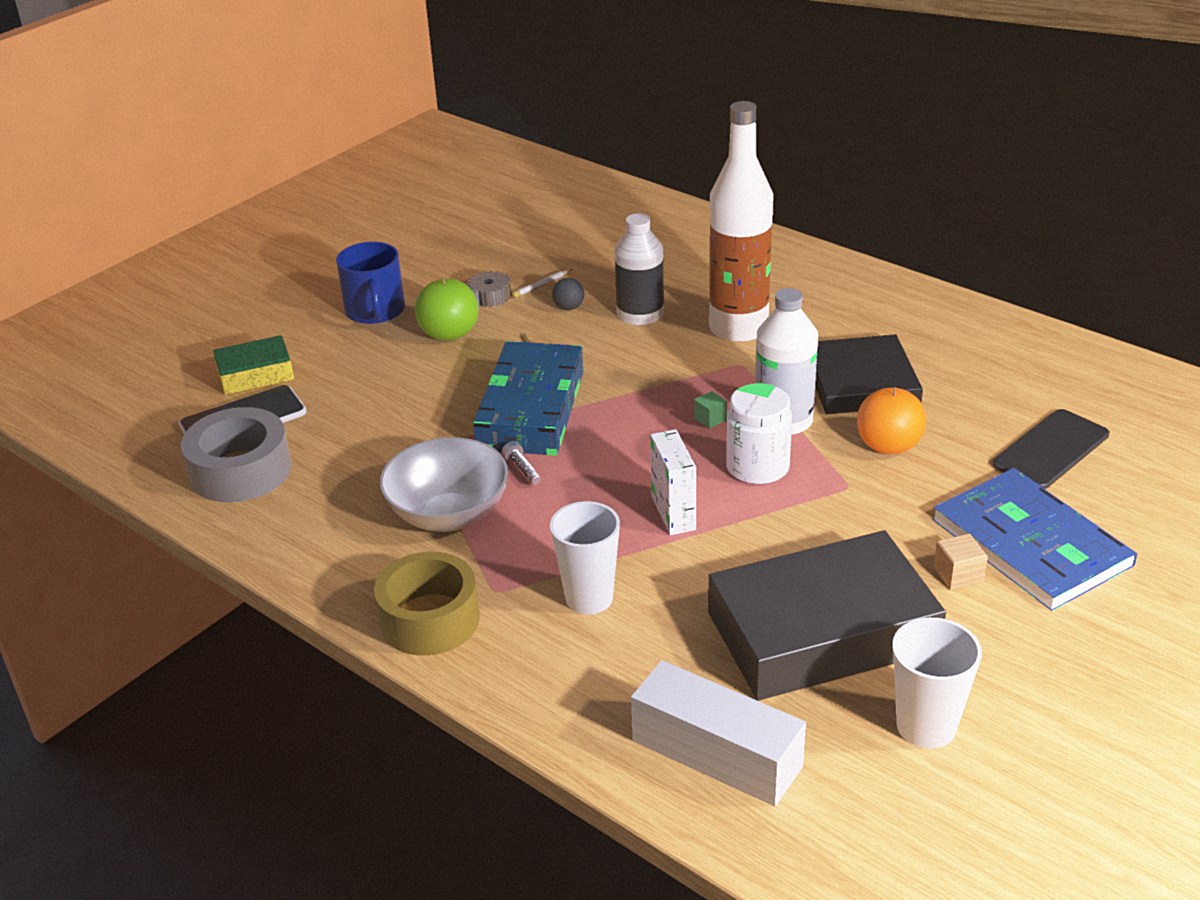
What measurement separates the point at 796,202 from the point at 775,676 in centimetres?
242.8

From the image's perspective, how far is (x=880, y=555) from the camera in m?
1.47

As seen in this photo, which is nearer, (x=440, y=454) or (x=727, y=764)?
(x=727, y=764)

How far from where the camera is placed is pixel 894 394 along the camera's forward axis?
1654 millimetres

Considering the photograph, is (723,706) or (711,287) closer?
(723,706)

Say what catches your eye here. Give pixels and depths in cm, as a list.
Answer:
- book (1035,538): 153.5 cm
- block (710,409): 172.1 cm

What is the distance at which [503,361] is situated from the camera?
1.79 m

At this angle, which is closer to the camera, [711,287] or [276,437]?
[276,437]

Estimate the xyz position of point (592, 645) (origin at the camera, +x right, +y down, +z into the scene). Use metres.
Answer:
(-0.007, 0.192, 1.461)

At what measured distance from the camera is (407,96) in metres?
2.43

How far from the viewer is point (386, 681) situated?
1445 mm

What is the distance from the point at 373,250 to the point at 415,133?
0.50 metres

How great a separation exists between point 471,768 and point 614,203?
876mm

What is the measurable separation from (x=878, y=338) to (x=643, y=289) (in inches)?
11.88

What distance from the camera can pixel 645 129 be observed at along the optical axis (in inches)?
157.67

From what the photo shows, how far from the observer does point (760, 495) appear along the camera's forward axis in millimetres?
1635

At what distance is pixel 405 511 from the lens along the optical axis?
61.34 inches

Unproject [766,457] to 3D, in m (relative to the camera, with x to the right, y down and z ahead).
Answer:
(0.182, 0.008, 1.621)
